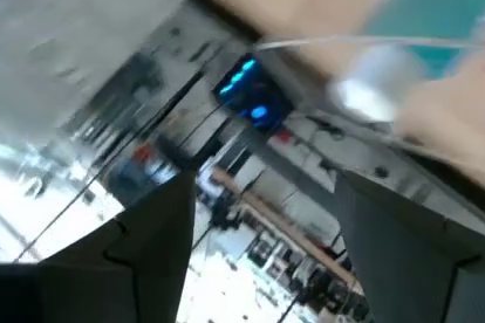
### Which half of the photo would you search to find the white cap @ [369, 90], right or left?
right

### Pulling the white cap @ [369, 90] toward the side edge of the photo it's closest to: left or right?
right

